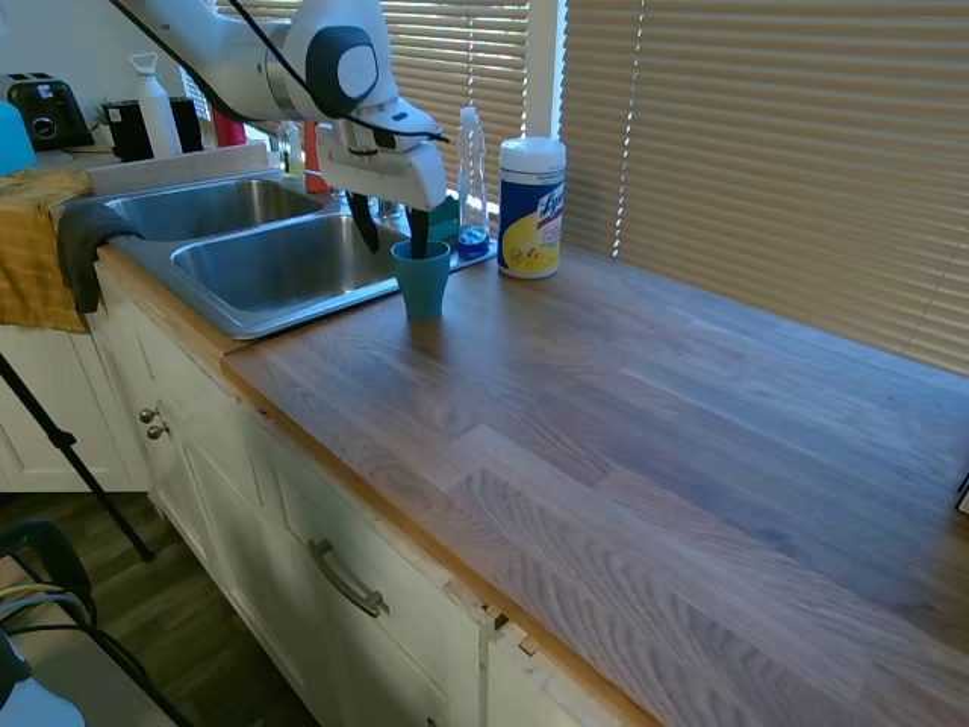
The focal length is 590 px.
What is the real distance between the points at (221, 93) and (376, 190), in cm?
21.0
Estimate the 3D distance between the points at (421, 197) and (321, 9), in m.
0.218
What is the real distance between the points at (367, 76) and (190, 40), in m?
0.166
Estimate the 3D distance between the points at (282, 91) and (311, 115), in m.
0.034
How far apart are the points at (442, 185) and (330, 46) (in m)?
0.204
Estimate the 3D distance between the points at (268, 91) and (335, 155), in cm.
18.8
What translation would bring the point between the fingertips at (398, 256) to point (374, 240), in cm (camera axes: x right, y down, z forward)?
-3.6, -2.5, 0.7
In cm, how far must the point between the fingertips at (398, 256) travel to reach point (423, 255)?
5.2
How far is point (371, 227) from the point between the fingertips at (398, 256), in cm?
5.5
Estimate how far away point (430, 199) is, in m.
0.718
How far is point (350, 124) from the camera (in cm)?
69.1
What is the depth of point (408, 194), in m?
0.737
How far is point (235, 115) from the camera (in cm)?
64.3
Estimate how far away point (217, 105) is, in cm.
63.0
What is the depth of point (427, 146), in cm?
70.6
